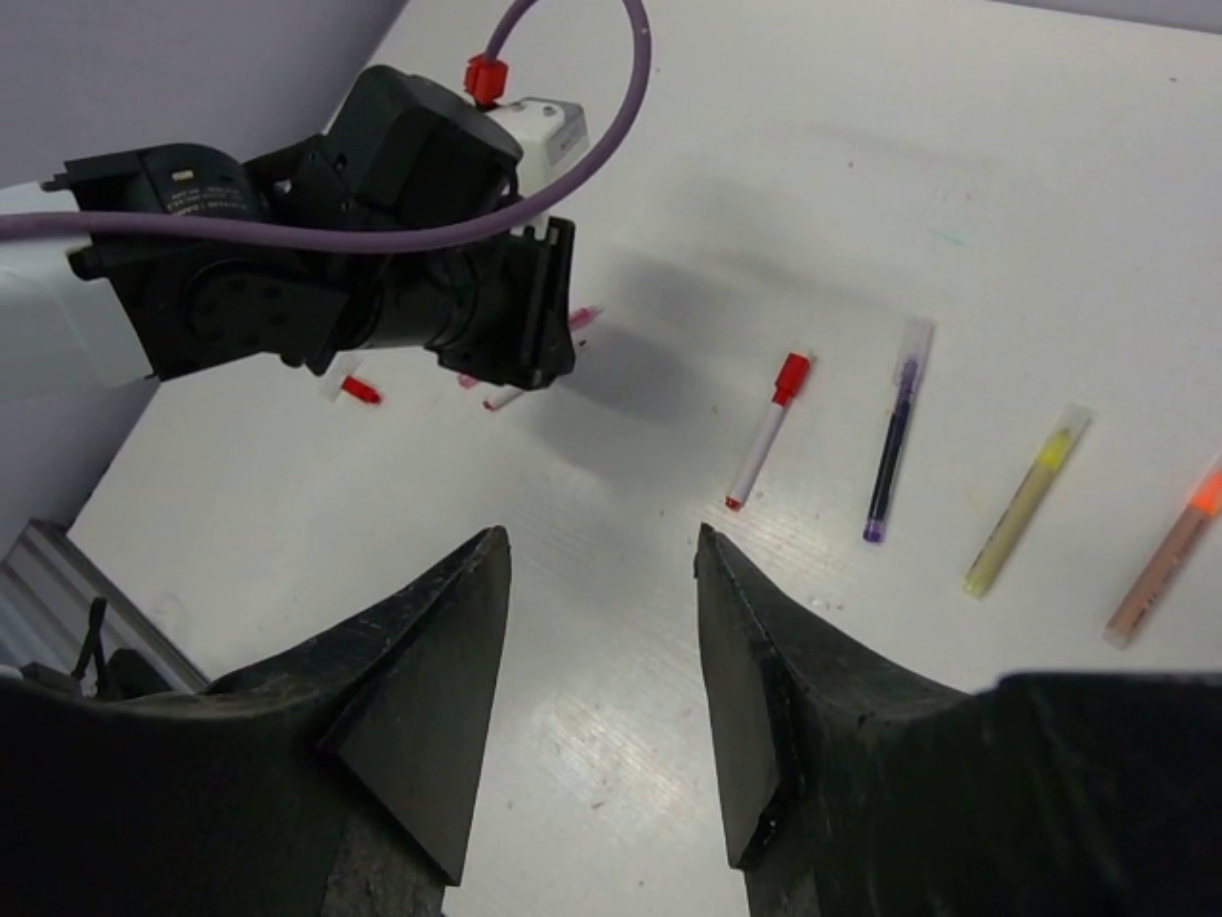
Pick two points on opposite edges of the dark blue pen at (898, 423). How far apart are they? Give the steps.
Actual span ≈ 14.1 cm
Endpoints: (873, 541), (921, 320)
Span in the image = √((921 - 873)² + (541 - 320)²) = 226 px
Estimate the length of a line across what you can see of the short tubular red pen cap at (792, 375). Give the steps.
Actual span ≈ 3.2 cm
Endpoints: (779, 402), (802, 356)
Span in the image = √((802 - 779)² + (402 - 356)²) = 51 px
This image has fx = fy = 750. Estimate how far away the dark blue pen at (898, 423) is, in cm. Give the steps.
Depth = focal length · actual span / span in the image = 750 · 14.1 / 226 = 46.8 cm
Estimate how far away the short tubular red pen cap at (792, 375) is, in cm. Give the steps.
Depth = focal length · actual span / span in the image = 750 · 3.2 / 51 = 47.1 cm
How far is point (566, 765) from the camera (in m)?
0.459
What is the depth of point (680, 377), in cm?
50.8
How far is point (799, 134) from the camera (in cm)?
53.1
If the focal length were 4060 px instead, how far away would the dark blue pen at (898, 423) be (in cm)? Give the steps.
Depth = focal length · actual span / span in the image = 4060 · 14.1 / 226 = 253.3 cm
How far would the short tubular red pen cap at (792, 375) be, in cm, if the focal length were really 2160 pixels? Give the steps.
Depth = focal length · actual span / span in the image = 2160 · 3.2 / 51 = 135.5 cm
